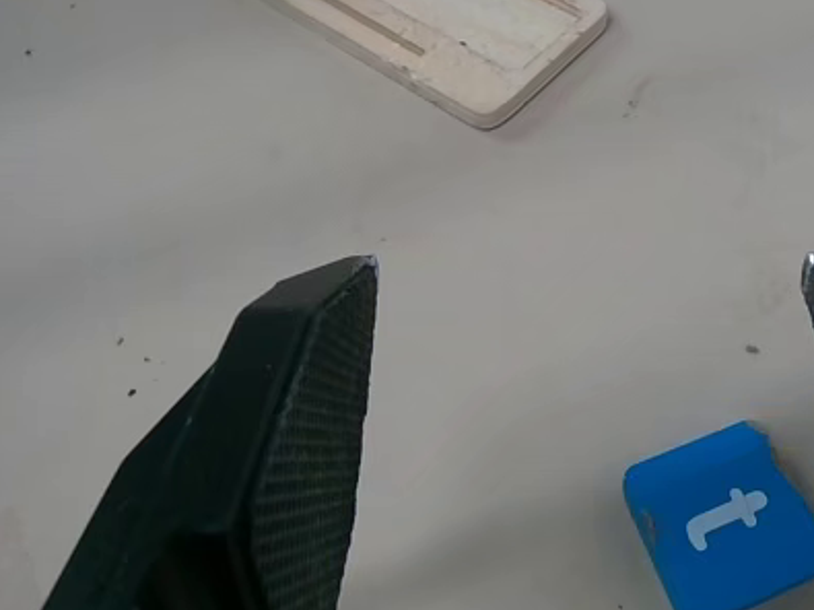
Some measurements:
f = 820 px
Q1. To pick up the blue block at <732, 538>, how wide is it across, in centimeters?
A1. 3.0 cm

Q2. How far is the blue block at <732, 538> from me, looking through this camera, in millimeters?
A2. 148 mm

